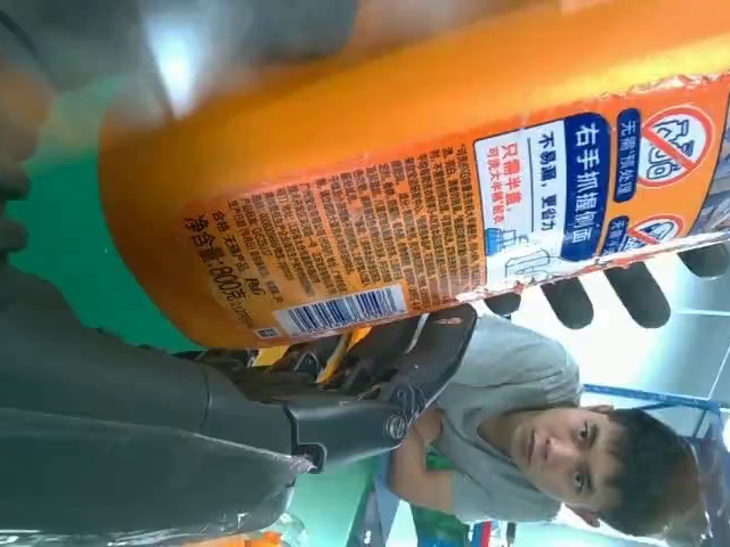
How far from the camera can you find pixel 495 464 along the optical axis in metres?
0.89

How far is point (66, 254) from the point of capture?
281 millimetres

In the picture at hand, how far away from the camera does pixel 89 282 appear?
0.30 m

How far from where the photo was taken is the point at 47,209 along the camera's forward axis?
0.878 ft

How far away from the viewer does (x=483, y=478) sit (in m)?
0.90

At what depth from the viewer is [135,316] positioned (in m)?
0.34
